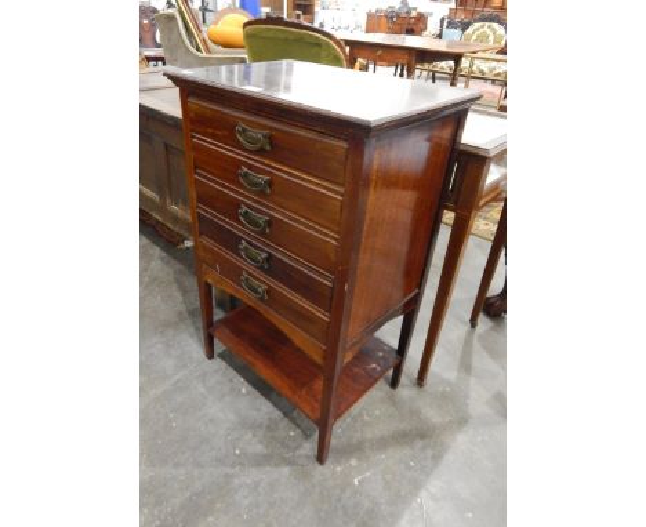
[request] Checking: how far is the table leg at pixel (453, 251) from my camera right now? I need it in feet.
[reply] about 4.8 ft
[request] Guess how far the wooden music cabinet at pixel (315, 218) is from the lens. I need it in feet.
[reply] about 3.7 ft
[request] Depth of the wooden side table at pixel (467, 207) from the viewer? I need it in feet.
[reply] about 4.4 ft
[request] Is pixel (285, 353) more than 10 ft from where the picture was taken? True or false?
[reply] false
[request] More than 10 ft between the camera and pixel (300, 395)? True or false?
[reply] false
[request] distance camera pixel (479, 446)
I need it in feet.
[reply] about 5.1 ft
